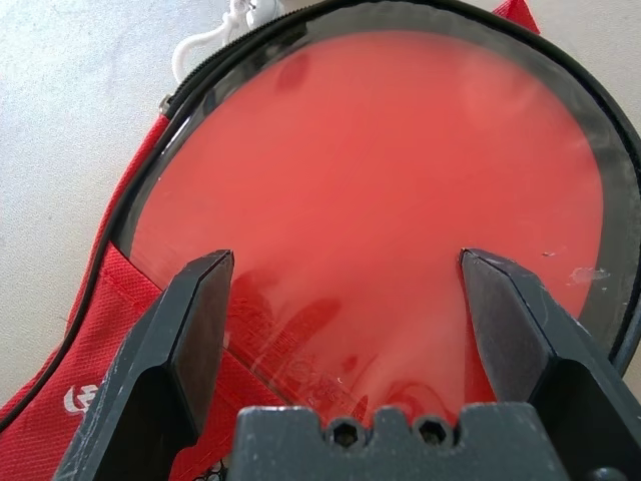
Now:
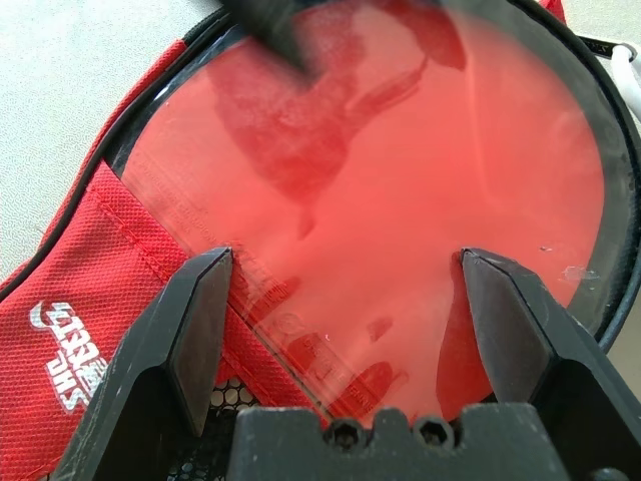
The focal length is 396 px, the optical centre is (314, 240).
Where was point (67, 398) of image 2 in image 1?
hidden
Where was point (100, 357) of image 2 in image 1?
hidden
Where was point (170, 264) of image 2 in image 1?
hidden
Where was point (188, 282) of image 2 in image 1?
on the gripper
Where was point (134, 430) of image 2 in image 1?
on the gripper
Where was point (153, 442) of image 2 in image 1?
on the gripper
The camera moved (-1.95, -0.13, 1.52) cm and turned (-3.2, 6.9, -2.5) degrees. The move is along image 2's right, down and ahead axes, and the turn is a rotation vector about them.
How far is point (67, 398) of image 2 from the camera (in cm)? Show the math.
In image 1: hidden, so can't triangulate
Depth by eye ~ 10.4 cm
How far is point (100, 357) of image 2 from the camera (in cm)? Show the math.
In image 1: hidden, so can't triangulate
Depth by eye ~ 10.6 cm
